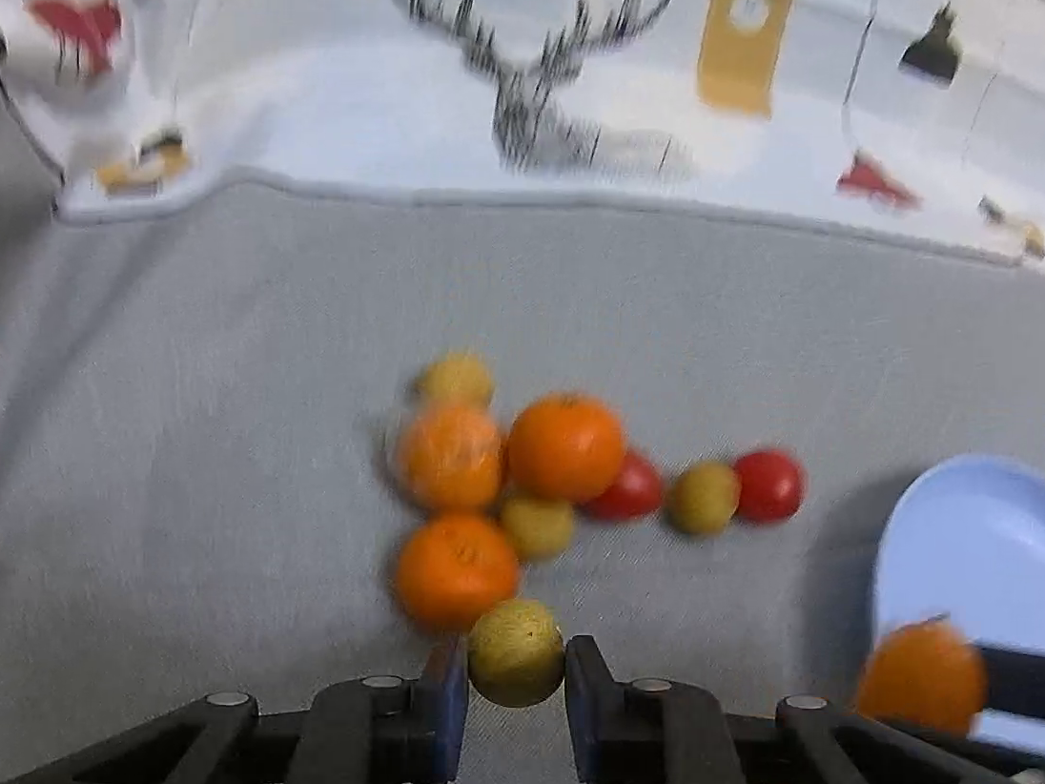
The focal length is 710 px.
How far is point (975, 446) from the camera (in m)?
0.325
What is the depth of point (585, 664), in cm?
12.4
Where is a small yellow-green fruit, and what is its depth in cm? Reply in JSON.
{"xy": [515, 641], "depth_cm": 14.5}
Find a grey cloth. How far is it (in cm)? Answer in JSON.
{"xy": [80, 485], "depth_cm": 22.7}
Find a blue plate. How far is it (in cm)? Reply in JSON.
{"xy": [986, 542], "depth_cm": 28.3}
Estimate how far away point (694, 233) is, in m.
0.366
